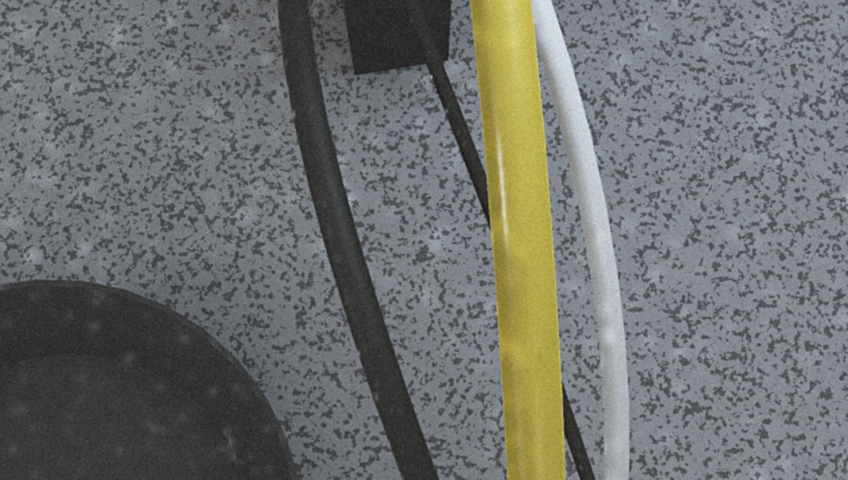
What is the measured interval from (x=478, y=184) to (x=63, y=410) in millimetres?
315

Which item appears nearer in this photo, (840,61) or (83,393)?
(83,393)

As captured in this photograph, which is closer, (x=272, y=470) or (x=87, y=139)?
(x=272, y=470)

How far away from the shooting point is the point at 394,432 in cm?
29.0

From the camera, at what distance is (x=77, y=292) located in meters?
0.523

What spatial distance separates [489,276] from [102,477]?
8.24 inches

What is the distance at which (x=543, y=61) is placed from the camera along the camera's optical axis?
1.062 ft

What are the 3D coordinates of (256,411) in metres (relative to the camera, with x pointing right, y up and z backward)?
(-0.075, -0.077, -0.512)

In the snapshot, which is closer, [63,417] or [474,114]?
[63,417]

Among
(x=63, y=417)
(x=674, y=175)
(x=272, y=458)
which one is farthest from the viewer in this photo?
(x=674, y=175)

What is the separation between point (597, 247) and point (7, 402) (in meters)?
0.335

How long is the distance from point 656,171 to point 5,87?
13.49 inches

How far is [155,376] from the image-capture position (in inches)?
21.67

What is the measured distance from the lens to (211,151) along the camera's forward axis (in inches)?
23.14

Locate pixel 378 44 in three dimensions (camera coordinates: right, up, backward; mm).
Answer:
(-23, 98, -568)

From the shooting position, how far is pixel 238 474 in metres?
0.537

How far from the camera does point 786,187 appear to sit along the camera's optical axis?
582 millimetres

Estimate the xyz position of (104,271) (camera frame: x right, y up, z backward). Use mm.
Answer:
(-160, -16, -570)

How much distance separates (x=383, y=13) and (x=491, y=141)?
11.90 inches

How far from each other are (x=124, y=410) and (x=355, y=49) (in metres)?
0.209

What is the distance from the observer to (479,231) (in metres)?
0.576

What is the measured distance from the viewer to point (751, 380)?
554 millimetres

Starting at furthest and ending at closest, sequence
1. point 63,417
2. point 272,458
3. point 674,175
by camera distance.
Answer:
point 674,175 > point 63,417 > point 272,458
